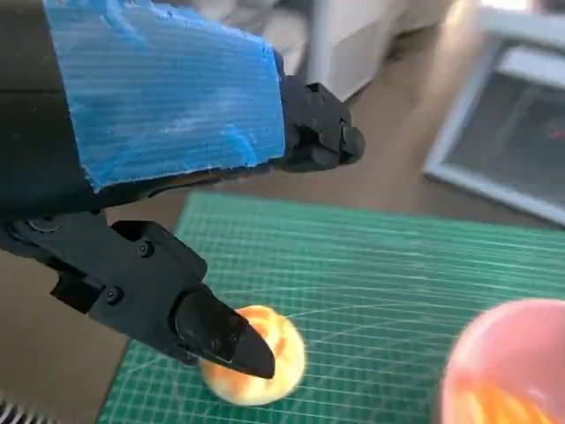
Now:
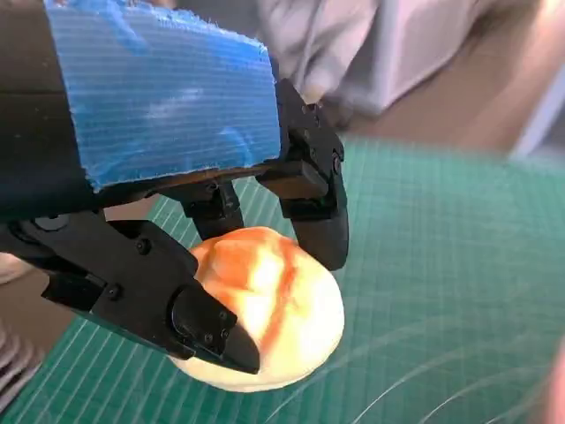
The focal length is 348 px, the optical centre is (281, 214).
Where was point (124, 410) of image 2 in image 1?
out of view
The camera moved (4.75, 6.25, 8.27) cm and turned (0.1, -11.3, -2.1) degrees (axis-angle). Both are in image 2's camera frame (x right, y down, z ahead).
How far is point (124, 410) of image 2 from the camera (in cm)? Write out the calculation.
Match in image 1: out of view, so can't triangulate
Estimated depth ~ 20.5 cm
